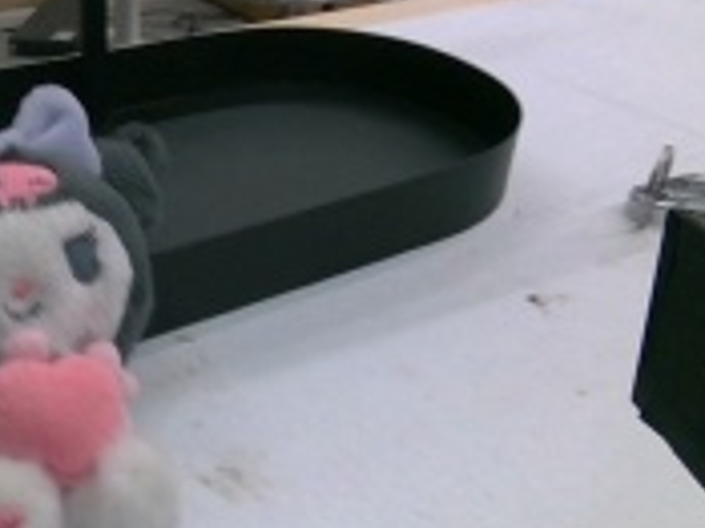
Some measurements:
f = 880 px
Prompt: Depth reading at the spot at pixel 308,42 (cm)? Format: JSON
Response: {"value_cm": 42.0}

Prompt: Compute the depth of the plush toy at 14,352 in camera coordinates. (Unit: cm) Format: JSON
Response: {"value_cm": 16.1}

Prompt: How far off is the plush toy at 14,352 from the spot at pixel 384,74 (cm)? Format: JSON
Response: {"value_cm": 29.5}

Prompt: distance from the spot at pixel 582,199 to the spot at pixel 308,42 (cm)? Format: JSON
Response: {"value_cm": 14.6}

